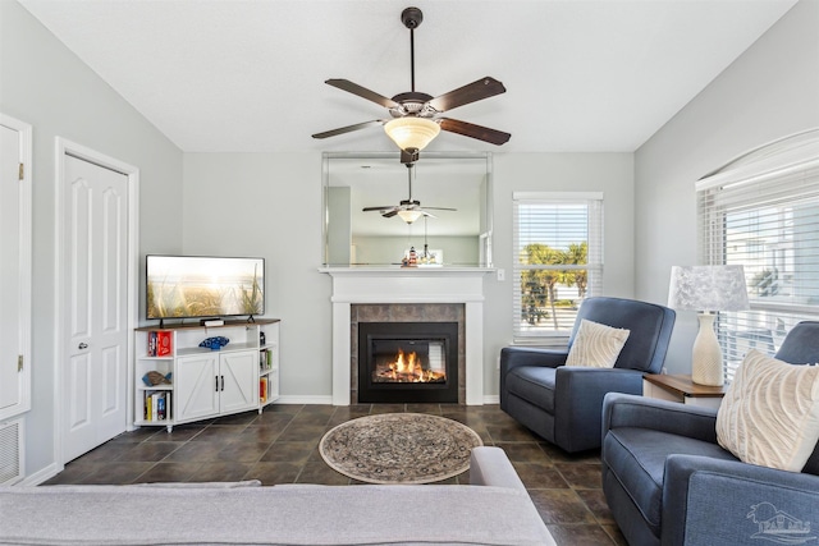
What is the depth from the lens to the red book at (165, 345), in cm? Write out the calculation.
Edges: (164, 330), (164, 356)
Real span across the view ≈ 21.1 cm
Span in pixels = 356 - 330 = 26 px
Focal length ≈ 390 px
Depth = focal length * real span / span in pixels = 390 * 21.1 / 26 = 316.5 cm
